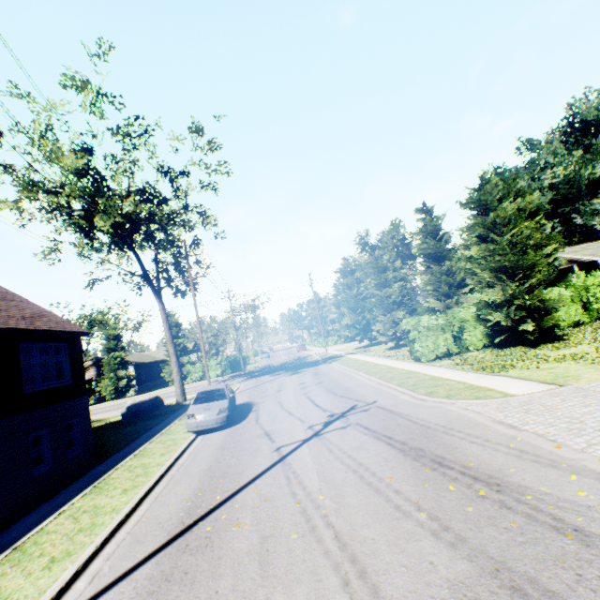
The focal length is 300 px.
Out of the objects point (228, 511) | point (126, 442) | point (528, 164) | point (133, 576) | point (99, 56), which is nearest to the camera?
point (133, 576)

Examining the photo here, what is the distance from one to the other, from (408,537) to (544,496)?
2.20 meters

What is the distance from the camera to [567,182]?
2101 inches

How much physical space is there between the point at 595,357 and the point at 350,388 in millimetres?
9886

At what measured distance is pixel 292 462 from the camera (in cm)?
781

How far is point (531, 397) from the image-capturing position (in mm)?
8578

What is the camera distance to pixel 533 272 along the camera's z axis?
1591 cm

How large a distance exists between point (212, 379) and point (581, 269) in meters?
48.9

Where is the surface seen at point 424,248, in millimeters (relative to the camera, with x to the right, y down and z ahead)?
(10559, -4343, 25500)

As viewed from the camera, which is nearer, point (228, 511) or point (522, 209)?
point (228, 511)

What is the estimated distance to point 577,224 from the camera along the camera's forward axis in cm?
5553

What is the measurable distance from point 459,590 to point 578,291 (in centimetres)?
2273

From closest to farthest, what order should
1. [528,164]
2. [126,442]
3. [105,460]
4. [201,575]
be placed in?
1. [201,575]
2. [105,460]
3. [126,442]
4. [528,164]

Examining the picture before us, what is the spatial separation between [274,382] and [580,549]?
22.1 meters

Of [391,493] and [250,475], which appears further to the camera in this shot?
[250,475]

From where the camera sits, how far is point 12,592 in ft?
16.0

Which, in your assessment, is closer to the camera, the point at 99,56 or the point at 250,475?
the point at 250,475

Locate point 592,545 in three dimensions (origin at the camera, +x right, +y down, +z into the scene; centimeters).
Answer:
(347, 291, 356)

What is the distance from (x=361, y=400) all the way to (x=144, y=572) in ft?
30.6

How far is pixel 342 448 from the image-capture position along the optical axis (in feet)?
26.2

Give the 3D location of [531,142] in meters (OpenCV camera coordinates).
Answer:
(49.69, -33.96, 64.50)

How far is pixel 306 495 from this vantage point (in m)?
6.07

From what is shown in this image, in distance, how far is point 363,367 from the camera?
21.5m
